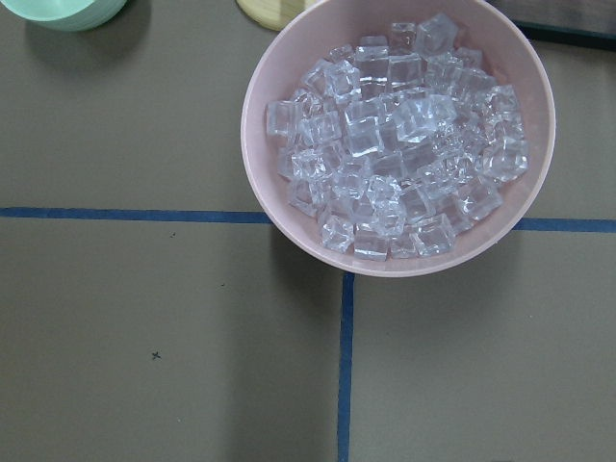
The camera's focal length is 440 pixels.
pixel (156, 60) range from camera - 428 mm
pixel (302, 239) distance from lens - 307 mm
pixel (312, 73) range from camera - 344 mm
